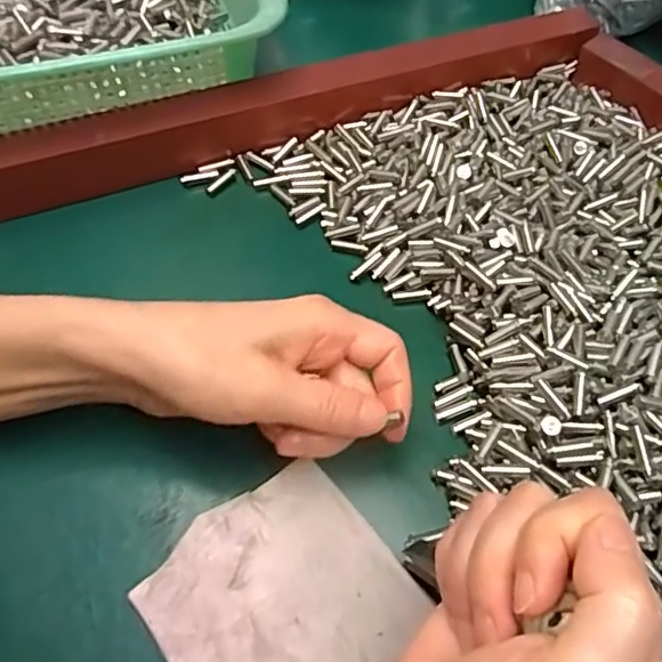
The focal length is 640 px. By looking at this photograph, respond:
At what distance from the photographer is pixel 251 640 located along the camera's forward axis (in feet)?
0.887

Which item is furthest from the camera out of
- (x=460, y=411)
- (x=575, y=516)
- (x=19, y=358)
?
(x=460, y=411)

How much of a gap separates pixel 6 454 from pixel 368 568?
6.44 inches

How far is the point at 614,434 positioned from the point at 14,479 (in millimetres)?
261

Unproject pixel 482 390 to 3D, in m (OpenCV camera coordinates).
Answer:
(0.077, 0.028, 0.313)

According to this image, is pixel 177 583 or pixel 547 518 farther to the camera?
pixel 177 583

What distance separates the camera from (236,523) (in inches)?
11.42

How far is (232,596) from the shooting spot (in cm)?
27.8

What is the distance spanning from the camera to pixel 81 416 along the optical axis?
1.057 feet

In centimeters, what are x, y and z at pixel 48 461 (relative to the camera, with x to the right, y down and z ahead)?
(-11.8, 5.3, 31.4)

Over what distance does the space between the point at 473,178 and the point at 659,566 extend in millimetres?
218

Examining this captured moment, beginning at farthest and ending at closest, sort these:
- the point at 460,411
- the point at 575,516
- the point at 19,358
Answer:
the point at 460,411 > the point at 19,358 > the point at 575,516

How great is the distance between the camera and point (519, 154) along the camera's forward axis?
37.7 cm

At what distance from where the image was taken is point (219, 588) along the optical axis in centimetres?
28.0

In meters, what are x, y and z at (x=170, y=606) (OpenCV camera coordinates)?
(-0.057, 0.102, 0.277)

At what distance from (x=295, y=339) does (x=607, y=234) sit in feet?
0.668

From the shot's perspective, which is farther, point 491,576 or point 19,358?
point 19,358

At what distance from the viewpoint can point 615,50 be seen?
15.42 inches

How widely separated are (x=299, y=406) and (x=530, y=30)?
12.33 inches

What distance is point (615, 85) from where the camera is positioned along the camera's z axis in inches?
15.43

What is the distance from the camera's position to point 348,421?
0.854ft

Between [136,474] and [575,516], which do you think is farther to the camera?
[136,474]

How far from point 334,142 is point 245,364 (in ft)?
0.644
